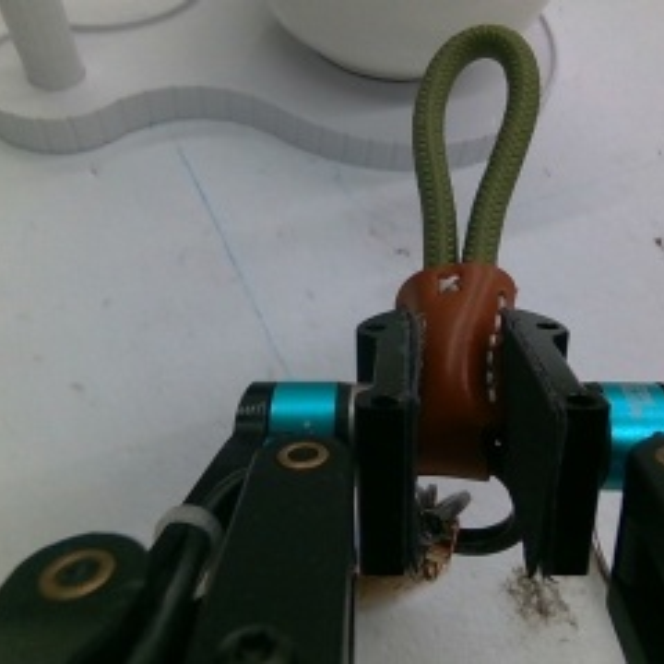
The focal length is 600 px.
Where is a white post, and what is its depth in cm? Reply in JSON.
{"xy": [51, 59], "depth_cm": 21.9}
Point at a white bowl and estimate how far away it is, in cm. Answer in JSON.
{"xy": [380, 34], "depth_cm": 21.4}
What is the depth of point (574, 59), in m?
0.316
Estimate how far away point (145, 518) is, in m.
0.169
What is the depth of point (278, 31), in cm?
26.3
